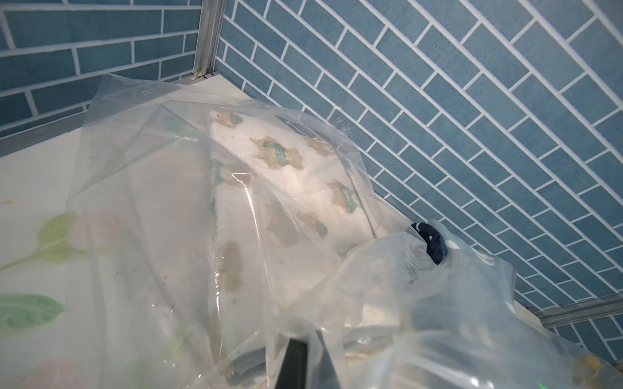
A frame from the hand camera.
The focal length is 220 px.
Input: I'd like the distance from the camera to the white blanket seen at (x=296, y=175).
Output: Approx. 0.309 meters
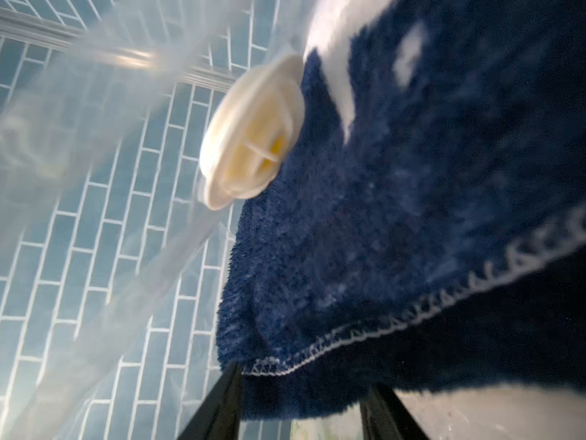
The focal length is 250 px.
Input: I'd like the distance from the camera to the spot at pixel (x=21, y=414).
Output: Approx. 0.425 meters
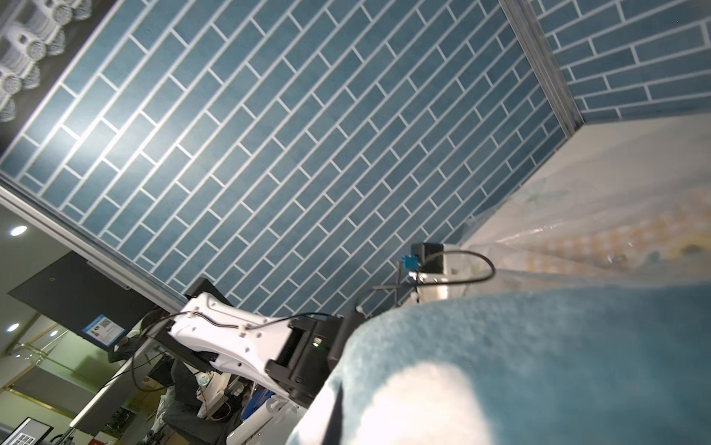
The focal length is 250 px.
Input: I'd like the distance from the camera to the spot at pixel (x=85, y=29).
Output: Approx. 0.456 meters
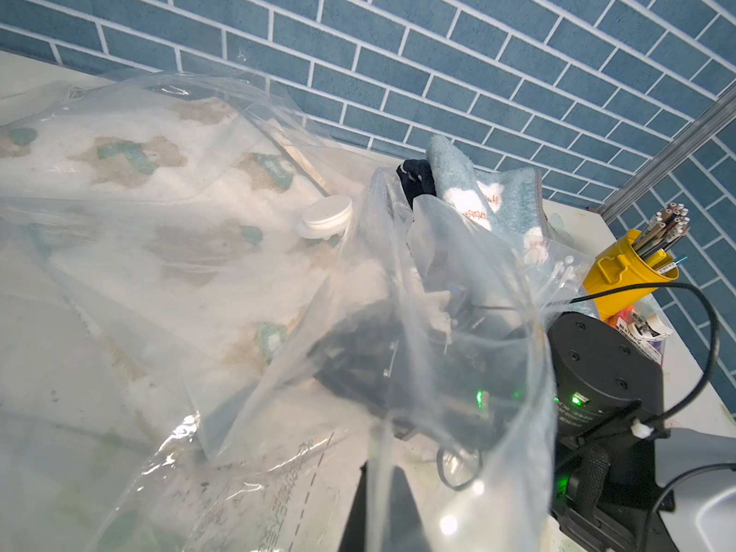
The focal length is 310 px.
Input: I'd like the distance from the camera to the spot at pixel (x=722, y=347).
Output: Approx. 0.549 meters
